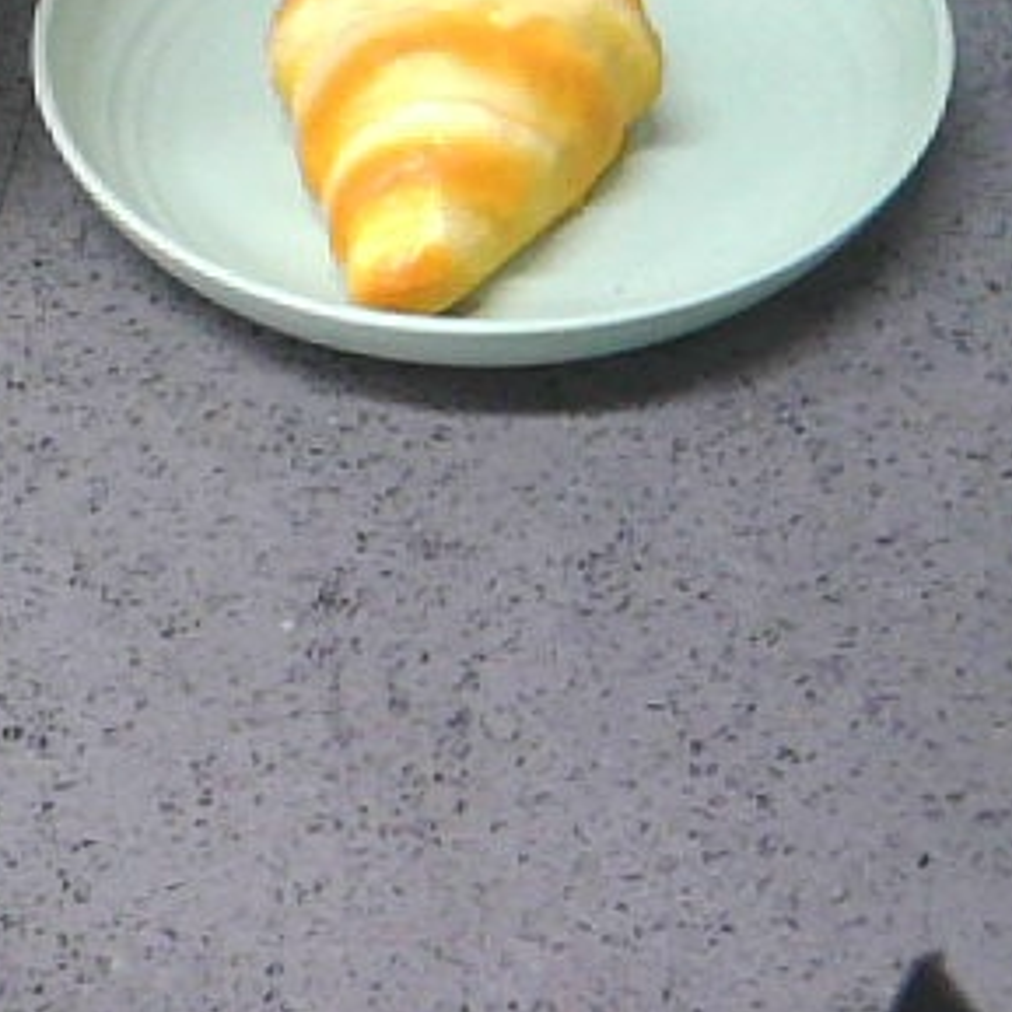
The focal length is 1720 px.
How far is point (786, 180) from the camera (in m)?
0.370
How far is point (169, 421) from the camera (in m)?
0.350
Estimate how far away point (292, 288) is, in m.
0.361
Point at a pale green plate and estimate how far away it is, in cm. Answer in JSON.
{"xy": [810, 71], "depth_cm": 39.1}
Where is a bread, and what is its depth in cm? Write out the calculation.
Location: (456, 78)
Edge pixels: (294, 150), (646, 12)
Size in the image = sqrt((646 - 294)**2 + (150 - 12)**2) = 378 px
Actual size ~ 7.7 cm
Distance = focal length * actual size / size in the image = 1720 * 7.7 / 378 = 35.0 cm
